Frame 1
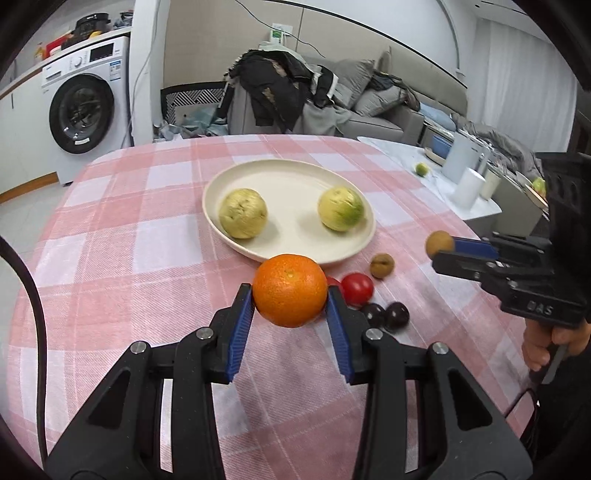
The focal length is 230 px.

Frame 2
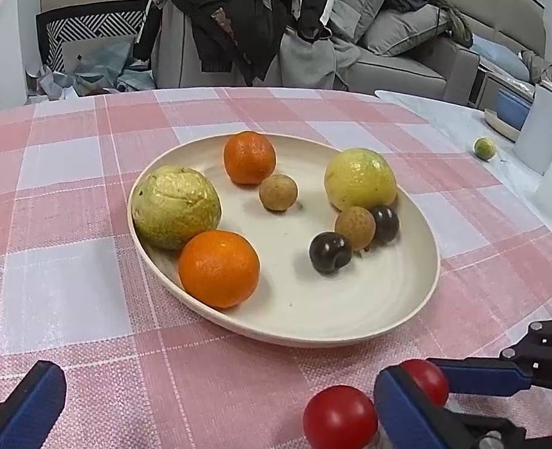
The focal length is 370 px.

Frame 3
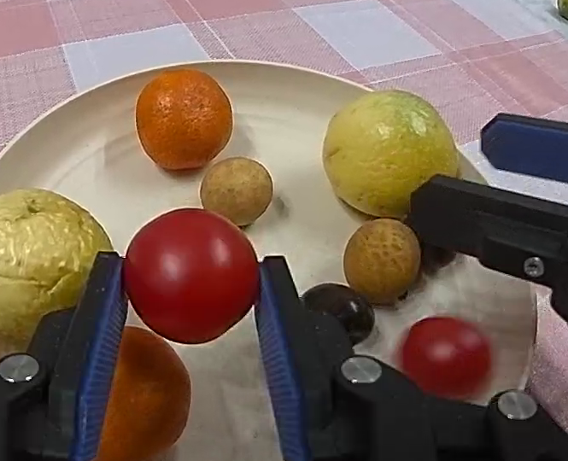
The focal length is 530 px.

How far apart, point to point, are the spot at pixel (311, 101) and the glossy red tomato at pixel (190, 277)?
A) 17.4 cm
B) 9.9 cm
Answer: A
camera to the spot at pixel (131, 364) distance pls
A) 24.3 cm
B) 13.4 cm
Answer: B
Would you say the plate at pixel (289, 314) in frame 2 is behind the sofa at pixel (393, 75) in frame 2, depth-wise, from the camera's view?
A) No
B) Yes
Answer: A
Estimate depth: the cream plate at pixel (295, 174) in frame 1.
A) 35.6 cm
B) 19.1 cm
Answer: A
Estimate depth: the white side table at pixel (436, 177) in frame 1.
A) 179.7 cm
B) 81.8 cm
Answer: B
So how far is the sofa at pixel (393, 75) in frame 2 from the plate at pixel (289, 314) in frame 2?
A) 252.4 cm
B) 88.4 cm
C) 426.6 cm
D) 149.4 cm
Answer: D
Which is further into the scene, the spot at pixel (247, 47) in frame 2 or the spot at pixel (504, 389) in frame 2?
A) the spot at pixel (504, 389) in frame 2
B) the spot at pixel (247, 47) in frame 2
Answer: B
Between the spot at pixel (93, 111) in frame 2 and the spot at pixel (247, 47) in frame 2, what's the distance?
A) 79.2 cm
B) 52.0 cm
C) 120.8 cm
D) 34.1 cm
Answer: A
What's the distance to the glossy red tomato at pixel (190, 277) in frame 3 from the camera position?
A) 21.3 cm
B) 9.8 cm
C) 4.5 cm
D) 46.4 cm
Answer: B
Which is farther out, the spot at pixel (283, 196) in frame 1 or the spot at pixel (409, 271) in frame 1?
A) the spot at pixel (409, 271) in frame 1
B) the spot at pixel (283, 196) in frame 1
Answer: B
